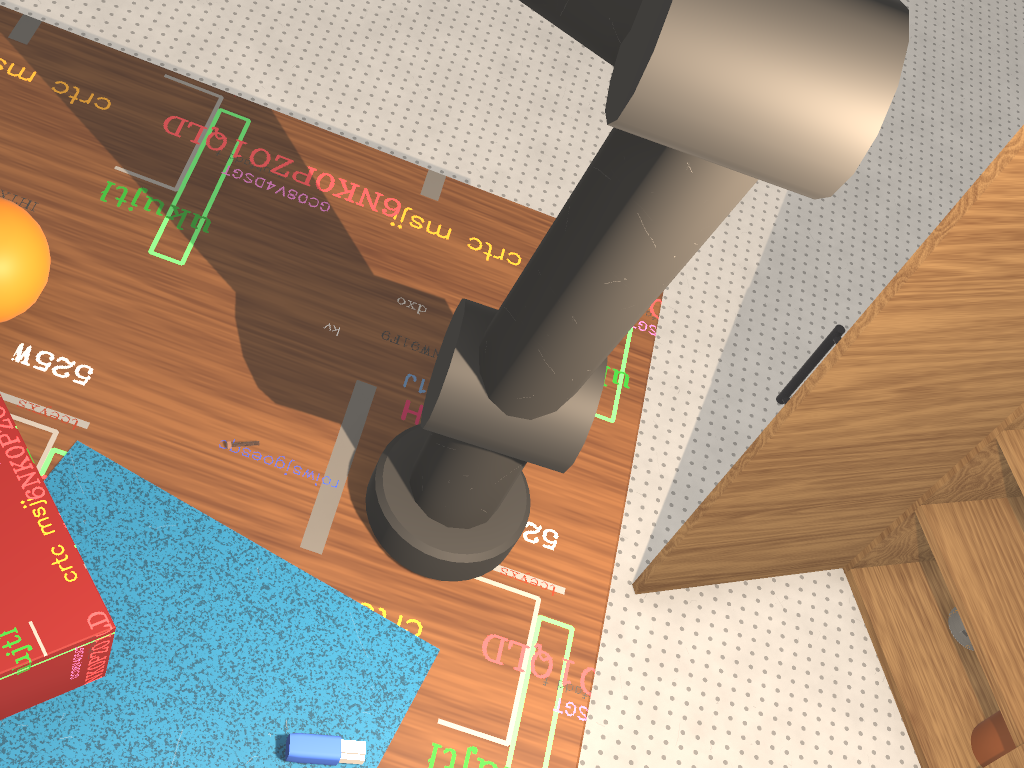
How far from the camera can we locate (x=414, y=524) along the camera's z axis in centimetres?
91.6

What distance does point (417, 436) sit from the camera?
37.55 inches

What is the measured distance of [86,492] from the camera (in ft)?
2.938

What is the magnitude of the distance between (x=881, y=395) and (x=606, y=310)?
0.887 meters

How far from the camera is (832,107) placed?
51.4 centimetres

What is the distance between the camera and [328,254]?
41.77 inches

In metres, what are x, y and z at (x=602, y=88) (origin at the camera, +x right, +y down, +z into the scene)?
(0.146, -0.477, 2.332)

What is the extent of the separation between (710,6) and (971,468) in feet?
4.377

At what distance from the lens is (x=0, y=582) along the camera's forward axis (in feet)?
2.542

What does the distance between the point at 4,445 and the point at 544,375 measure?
1.030ft

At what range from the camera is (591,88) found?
7.623 ft

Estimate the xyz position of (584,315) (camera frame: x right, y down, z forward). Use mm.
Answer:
(34, -33, 688)

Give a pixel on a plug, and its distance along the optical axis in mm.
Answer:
[323,749], 837 mm

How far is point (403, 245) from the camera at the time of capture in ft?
3.570

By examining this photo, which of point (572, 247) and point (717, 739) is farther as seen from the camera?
point (717, 739)

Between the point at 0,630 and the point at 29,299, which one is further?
the point at 29,299

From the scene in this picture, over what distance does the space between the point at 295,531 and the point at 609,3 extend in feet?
1.509
